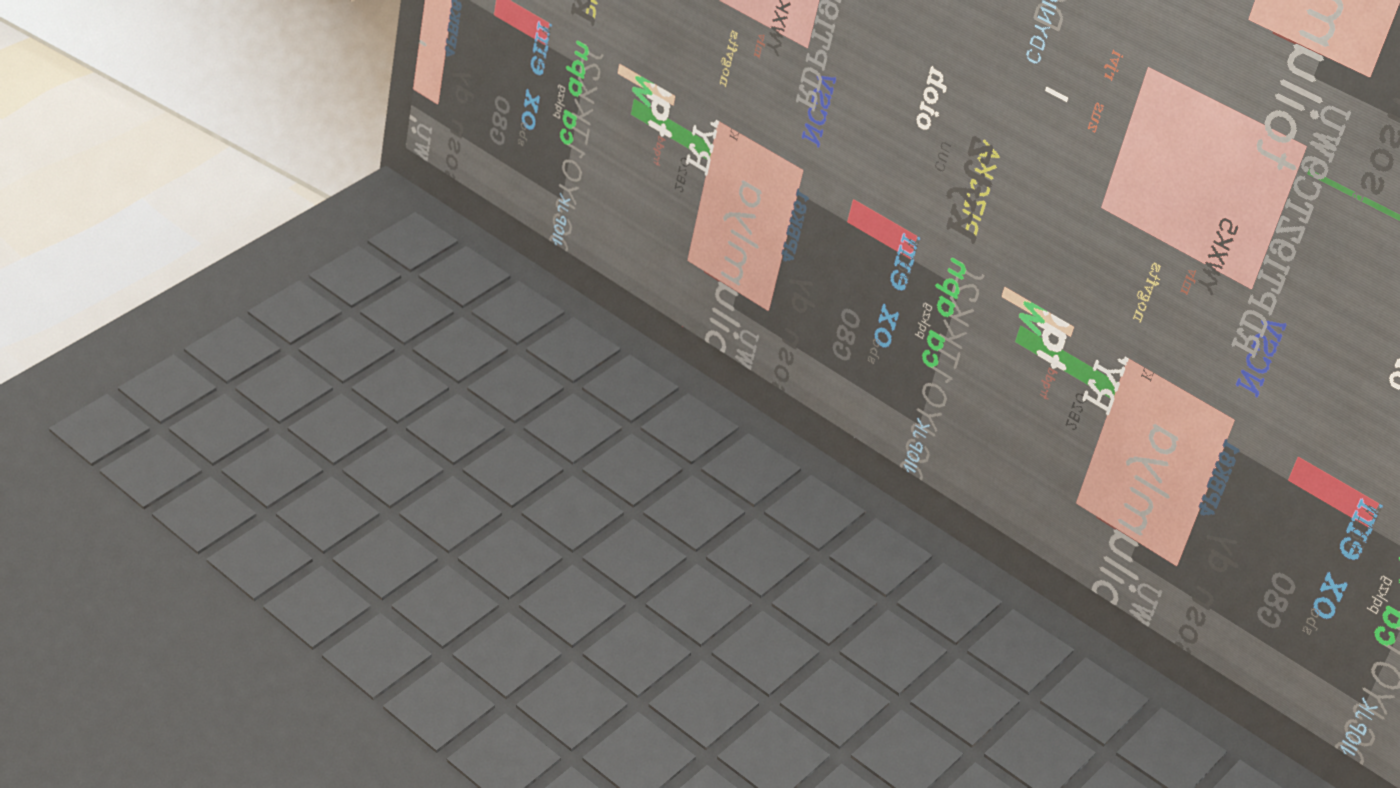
Q: What's the range from the camera to pixel (x=1315, y=233) (cm)? Answer in JSON.
A: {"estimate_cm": 40.6}
Q: depth of pixel (x=1070, y=643)
Measure in cm. Answer in JSON.
A: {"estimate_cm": 46.6}
Q: depth of pixel (x=1015, y=328)
Measure in cm. Answer in JSON.
A: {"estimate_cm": 45.8}
Q: If you stretched a string from pixel (x=78, y=735) straight to pixel (x=219, y=596), how long would it be (cm)? Answer in JSON.
A: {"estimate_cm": 4.3}
Q: distance from camera to pixel (x=219, y=596) (cm)? Answer in JSON.
A: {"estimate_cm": 46.8}
